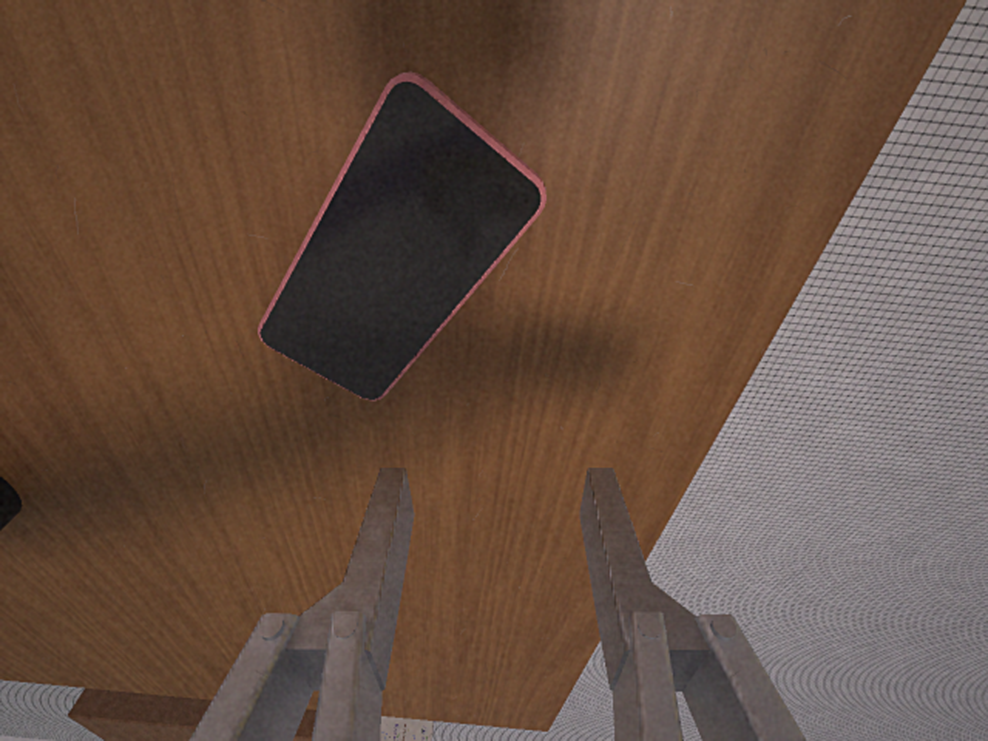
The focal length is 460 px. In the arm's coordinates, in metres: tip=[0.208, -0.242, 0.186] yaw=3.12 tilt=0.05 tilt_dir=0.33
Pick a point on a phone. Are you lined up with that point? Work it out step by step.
Phone: pixel (400, 240)
Going straight down, the gripper lands at: (507, 313)
Error right in the image ~ -0.044 m
Error up in the image ~ 0.038 m
Image right, in the arm's axes = (cos(yaw), sin(yaw)) = (cos(3.12), sin(3.12)) = (-1.000, 0.022)
Image up, in the arm's axes = (-sin(yaw), cos(yaw)) = (-0.022, -1.000)
Move = error right * image right + error up * image up = -0.044 * (-1.000, 0.022) + 0.038 * (-0.022, -1.000) = (0.043, -0.039) m
Goal = tip + move = (0.208, -0.242) + (0.043, -0.039) = (0.251, -0.281) m
Length of the move = sqrt(0.043**2 + (-0.039)**2) = 0.058 m
Lined up (within 0.02 m)? 0.058 >= 0.02, so no
